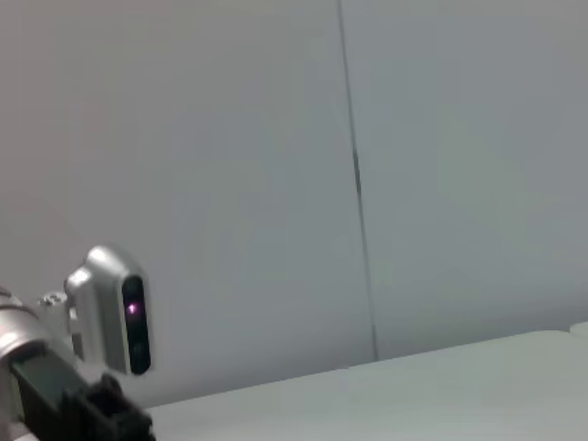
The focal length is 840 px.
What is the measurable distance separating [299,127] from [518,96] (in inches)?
9.83

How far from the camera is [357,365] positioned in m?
0.95

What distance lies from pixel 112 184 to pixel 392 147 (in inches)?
11.77

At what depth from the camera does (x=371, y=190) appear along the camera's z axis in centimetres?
92.7

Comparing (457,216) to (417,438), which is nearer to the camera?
(417,438)

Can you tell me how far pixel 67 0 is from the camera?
2.750 feet

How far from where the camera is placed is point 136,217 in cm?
87.9

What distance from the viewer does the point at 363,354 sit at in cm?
94.7

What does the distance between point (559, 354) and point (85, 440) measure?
536 millimetres

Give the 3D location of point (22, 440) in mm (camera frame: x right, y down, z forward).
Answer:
(-249, 203, 791)

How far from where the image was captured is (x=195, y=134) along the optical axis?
880mm

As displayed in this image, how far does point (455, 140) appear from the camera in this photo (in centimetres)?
93.3

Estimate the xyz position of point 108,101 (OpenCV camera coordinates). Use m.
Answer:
(-0.182, -0.117, 0.858)

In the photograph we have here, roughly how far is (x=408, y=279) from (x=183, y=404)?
0.946ft

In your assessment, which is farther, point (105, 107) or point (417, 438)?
point (105, 107)

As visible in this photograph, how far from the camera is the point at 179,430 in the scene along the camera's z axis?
2.483 feet

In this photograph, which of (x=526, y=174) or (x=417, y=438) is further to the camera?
(x=526, y=174)

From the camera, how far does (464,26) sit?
2.997 ft

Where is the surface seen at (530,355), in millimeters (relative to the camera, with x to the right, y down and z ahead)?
(242, 139, 841)

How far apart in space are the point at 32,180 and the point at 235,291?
0.757ft

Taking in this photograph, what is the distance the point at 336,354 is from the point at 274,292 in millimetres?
103
